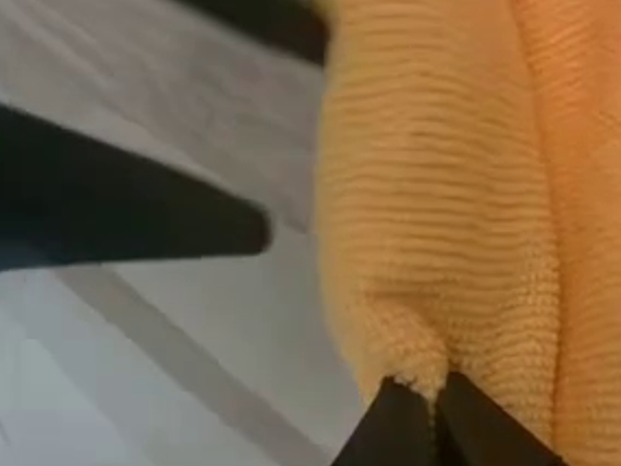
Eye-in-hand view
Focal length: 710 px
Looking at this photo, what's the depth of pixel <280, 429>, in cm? 17.7 centimeters
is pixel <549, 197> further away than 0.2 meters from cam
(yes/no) No
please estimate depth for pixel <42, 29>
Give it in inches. 9.0 inches
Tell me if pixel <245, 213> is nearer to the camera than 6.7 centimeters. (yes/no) No
